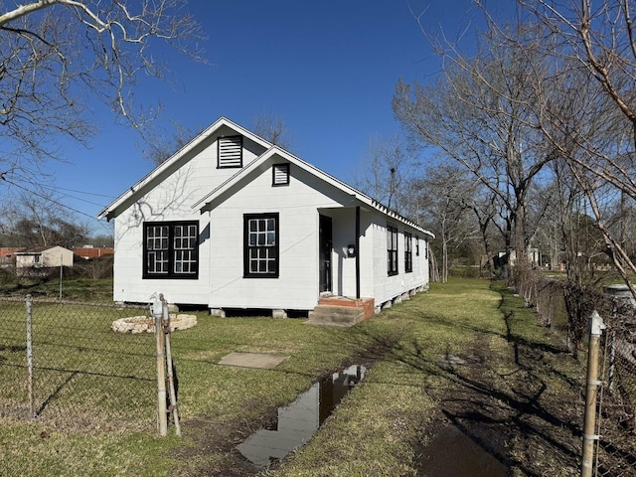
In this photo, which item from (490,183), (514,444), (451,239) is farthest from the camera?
(451,239)

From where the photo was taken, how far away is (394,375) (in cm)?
649

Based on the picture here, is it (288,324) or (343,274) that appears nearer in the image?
(288,324)

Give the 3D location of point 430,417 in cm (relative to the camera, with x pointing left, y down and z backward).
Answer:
(-122, 194, -484)

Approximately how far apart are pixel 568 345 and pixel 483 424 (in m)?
4.30

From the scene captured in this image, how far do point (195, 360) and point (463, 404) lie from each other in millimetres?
4297

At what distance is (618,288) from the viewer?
27.6 feet

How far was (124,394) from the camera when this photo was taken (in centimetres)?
555

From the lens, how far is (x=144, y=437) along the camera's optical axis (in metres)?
4.19

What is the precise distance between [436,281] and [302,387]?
28387 mm

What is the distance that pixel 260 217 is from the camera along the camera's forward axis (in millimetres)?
12594

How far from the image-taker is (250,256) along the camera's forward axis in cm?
1270

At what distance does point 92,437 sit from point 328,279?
32.0 feet

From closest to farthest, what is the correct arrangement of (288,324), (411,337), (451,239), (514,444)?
(514,444) < (411,337) < (288,324) < (451,239)

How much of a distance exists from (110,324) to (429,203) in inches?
1161

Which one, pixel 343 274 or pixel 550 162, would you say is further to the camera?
pixel 343 274

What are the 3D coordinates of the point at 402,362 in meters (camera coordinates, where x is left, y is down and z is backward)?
(-1.38, 2.02, -7.32)

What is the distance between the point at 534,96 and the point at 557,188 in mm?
4877

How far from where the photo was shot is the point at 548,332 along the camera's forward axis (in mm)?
9898

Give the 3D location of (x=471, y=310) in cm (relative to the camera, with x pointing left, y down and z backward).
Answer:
(-487, 228, -1423)

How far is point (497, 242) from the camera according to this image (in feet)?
182

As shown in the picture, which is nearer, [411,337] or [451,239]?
[411,337]

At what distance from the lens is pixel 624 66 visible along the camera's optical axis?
2.71m
